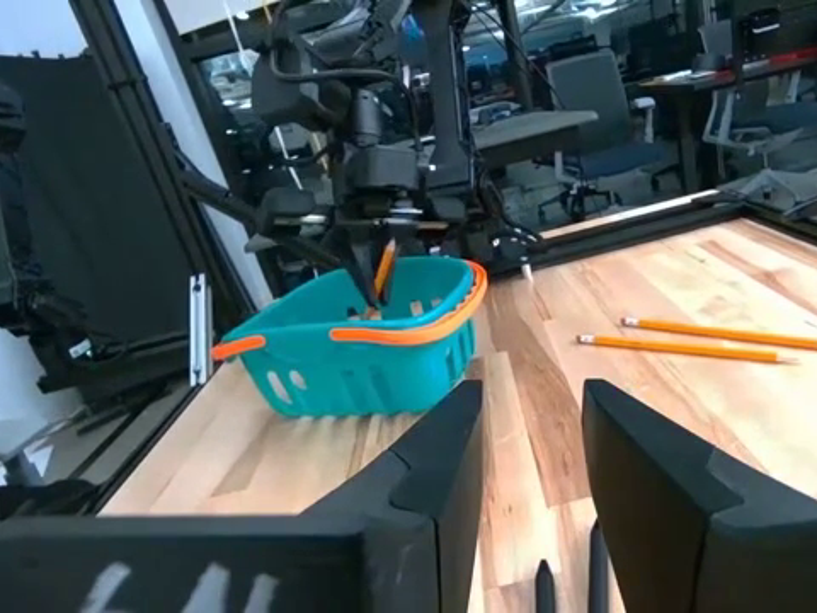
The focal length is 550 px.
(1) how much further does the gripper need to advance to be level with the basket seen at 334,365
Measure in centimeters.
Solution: 34.0cm
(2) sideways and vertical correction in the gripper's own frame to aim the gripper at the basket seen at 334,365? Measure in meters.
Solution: 0.142m to the left, then 0.161m down
